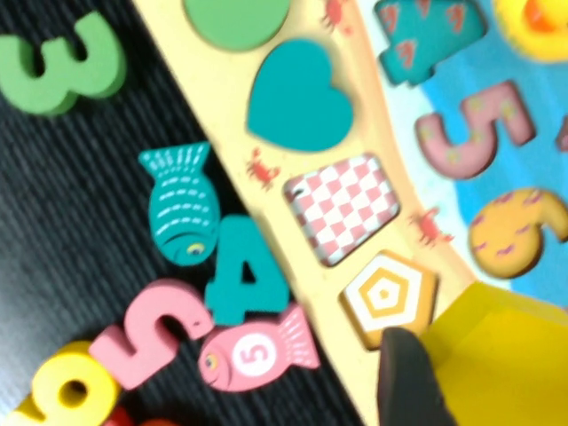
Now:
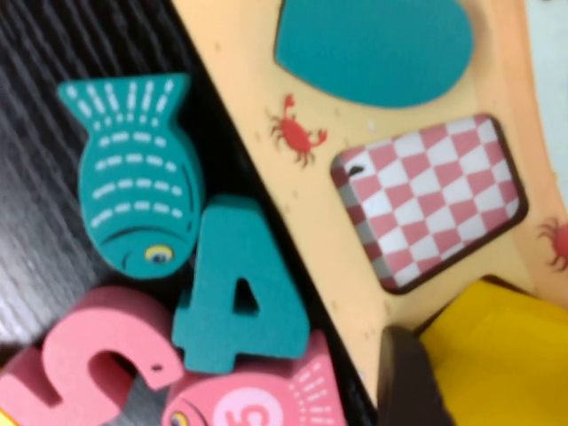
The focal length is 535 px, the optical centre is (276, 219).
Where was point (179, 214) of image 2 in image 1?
[207, 223]
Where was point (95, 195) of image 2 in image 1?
[159, 216]
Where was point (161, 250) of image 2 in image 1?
[197, 247]
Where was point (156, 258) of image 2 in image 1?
[194, 252]
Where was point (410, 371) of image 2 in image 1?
on the gripper
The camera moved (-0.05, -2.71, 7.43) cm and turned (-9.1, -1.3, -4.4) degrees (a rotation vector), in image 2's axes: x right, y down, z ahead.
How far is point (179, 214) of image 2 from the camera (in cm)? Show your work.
Match in image 1: (207, 223)
Lens distortion: small
With the camera's turn undone = (207, 223) rotated by (9.1, 1.3, 4.4) degrees = (222, 133)
Disparity in y = 133 − 214 = -81 px
Pixels from centre = 133 − 219 = -86 px
Depth = (focal length × move down − pixels from centre × move ahead) ÷ disparity = (535 × (-2.71) − (-86) × 7.43) ÷ (-81) = (-1449.85 − (-638.98)) ÷ (-81) = -810.87 ÷ (-81) = 10.0 cm
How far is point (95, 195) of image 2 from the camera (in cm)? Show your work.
Match in image 1: (159, 216)
Lens distortion: small
With the camera's turn undone = (159, 216) rotated by (9.1, 1.3, 4.4) degrees = (174, 122)
Disparity in x = 174 − 95 = 79 px
Pixels from centre = 174 − 276 = -102 px
Depth = (focal length × move right − pixels from centre × move ahead) ÷ disparity = (535 × (-0.05) − (-102) × 7.43) ÷ 79 = (-26.75 − (-757.86)) ÷ 79 = 731.11 ÷ 79 = 9.3 cm
